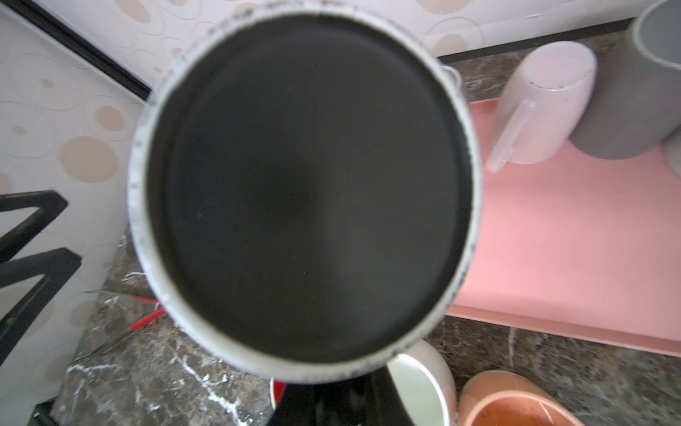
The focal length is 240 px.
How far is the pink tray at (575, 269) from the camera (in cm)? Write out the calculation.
True size ≈ 18.7 cm
Edges: (564, 335), (596, 158)
Apparent size = sqrt((596 - 564)^2 + (335 - 158)^2) = 180 px
Depth = focal length * true size / apparent size = 240 * 18.7 / 180 = 24.9 cm
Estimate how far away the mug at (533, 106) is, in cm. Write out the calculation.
True size ≈ 7.7 cm
Edges: (503, 91), (574, 127)
Apparent size = sqrt((574 - 503)^2 + (127 - 91)^2) = 80 px
Depth = focal length * true size / apparent size = 240 * 7.7 / 80 = 23.1 cm
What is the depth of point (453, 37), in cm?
39.4
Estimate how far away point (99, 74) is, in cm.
58.5
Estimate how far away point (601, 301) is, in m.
0.232
